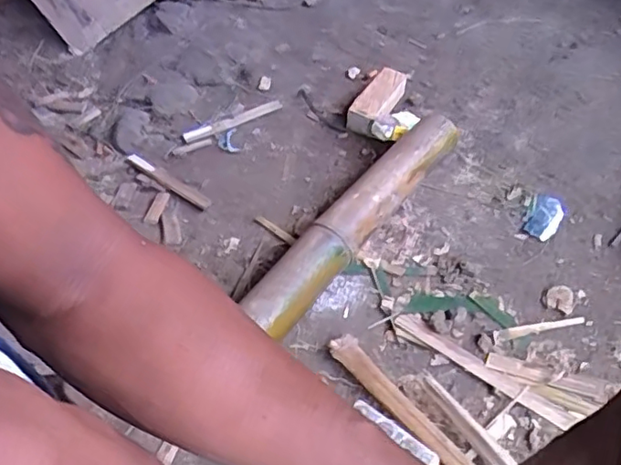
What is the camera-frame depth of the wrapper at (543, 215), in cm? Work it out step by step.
Edges: (554, 197), (534, 238)
Actual size across the view ≈ 6.3 cm
Size in the image = √((554 − 534)² + (238 − 197)²) = 46 px
Focal length ≈ 600 px
Distance = focal length × actual size ÷ size in the image = 600 × 6.3 ÷ 46 = 82.2 cm
